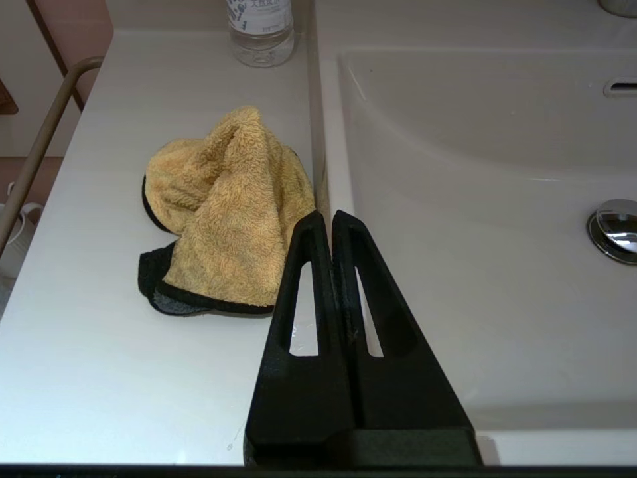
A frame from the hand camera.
Which is at less depth: the spot at column 586, row 331 or the spot at column 83, row 298? Tell me briefly. -> The nearer one is the spot at column 83, row 298.
In this picture, how far from the camera is the spot at column 8, row 36, in millimetres? Tell me briefly. -> Somewhere near 500 mm.
Camera-to-spot at column 201, row 360 range, in millimetres? Tell me briefly. -> Estimated at 274 mm.
Of the spot at column 152, row 127 and the spot at column 87, row 411, which has the smaller depth? Tell me briefly. -> That's the spot at column 87, row 411.
what depth is the spot at column 623, row 214 at
Answer in millimetres. Tell me briefly. -> The depth is 433 mm.
Can you estimate how far the spot at column 623, row 214 is from the spot at column 586, row 331, in millimetres? Tell me briefly. -> They're about 143 mm apart.
